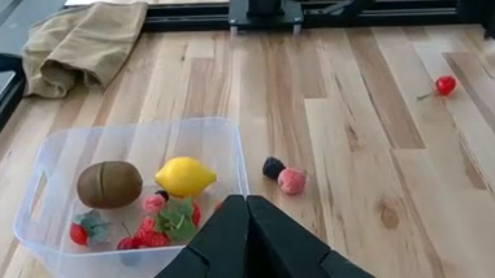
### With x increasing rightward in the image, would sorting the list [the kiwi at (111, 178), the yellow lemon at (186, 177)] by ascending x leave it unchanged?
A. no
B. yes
B. yes

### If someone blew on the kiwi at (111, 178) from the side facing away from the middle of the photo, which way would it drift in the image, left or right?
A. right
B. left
A. right

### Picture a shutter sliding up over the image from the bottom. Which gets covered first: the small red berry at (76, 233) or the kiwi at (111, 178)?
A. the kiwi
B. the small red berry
B. the small red berry

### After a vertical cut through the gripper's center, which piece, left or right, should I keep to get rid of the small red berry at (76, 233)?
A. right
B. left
A. right

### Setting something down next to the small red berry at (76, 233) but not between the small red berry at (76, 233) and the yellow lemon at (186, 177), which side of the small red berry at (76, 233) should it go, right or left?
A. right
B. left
B. left

